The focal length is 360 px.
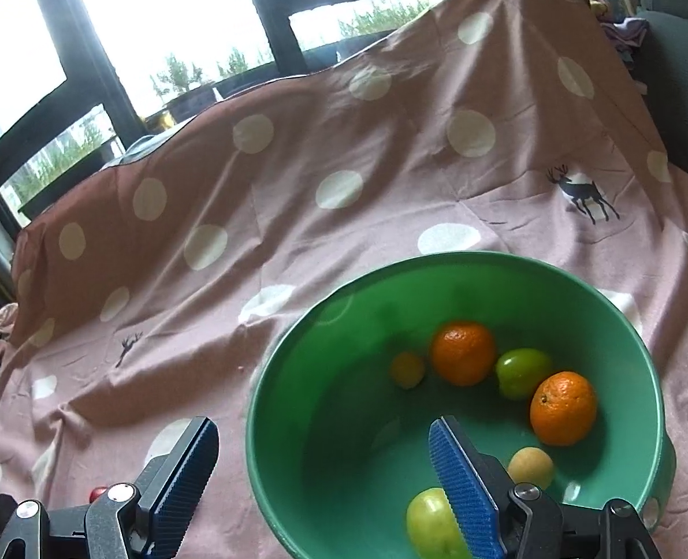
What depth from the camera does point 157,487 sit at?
0.07m

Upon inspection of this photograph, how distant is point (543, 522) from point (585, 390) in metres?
0.14

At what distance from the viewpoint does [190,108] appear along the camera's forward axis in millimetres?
1112

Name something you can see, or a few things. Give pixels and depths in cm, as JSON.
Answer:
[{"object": "large yellow-green apple", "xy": [436, 529], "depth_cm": 13.2}, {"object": "green bowl", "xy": [305, 451], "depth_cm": 19.5}, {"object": "green fruit", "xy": [522, 373], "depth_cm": 19.6}]

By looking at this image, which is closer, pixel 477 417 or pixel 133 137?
pixel 477 417

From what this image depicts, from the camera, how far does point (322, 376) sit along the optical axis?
225mm

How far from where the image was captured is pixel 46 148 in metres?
0.92

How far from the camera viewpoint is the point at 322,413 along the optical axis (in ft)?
0.72

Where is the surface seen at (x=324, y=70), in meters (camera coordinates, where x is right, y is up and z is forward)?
(-0.029, 0.358, 0.532)

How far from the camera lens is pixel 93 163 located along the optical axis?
3.381ft

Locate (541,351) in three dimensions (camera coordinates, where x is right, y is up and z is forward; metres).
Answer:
(0.129, -0.043, 0.203)

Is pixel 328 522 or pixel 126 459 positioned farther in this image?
pixel 126 459

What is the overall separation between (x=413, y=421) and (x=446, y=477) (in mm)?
130

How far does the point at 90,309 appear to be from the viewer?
50.6cm

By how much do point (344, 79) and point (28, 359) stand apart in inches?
29.21

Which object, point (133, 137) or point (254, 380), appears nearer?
point (254, 380)

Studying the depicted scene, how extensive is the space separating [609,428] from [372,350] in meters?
0.17

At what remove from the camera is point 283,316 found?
11.70 inches
